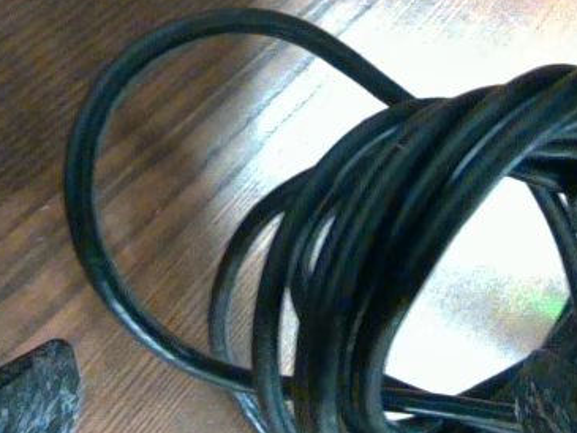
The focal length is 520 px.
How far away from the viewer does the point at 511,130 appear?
0.290ft

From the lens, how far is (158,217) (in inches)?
5.71

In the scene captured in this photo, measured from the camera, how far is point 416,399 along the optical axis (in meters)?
0.119

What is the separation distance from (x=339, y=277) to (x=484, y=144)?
3.5 cm

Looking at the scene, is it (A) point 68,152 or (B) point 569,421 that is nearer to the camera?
(B) point 569,421

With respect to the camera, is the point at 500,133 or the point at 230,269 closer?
the point at 500,133

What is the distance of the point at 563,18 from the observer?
0.877 ft

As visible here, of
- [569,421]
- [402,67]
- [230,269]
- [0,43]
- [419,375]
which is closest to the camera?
[569,421]

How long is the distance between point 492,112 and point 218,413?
0.123m

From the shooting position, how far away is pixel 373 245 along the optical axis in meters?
0.092

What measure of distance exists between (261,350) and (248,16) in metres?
0.093

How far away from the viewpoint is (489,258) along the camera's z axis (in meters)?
0.245

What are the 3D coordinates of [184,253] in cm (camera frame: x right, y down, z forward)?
(-3.0, 1.1, 15.1)

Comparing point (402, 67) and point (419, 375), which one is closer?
point (402, 67)

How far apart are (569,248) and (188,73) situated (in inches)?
4.31

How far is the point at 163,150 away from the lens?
14.3 centimetres

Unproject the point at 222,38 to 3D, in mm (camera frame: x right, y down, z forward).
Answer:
(-19, -52, 149)

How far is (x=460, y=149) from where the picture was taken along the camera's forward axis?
0.089 metres

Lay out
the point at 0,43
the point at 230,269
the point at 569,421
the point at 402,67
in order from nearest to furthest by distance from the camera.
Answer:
the point at 569,421 → the point at 0,43 → the point at 230,269 → the point at 402,67

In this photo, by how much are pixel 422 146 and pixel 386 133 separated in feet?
0.033

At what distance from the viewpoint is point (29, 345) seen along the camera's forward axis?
12.9 centimetres

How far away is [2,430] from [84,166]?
0.063 meters

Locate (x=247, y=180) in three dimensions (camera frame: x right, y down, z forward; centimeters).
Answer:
(-1.3, -1.1, 16.0)
